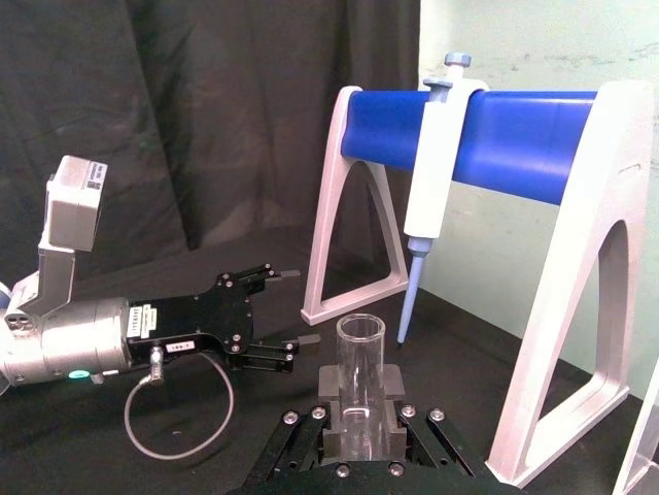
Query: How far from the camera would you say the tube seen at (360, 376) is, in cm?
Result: 14.1 cm.
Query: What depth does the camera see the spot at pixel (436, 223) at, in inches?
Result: 12.5 in.
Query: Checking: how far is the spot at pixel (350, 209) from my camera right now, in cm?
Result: 87.1 cm.
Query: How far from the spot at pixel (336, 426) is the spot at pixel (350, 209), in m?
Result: 0.748 m.
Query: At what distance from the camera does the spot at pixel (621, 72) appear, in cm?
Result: 54.5 cm.
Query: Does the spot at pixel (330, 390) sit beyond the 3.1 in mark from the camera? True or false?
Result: True.
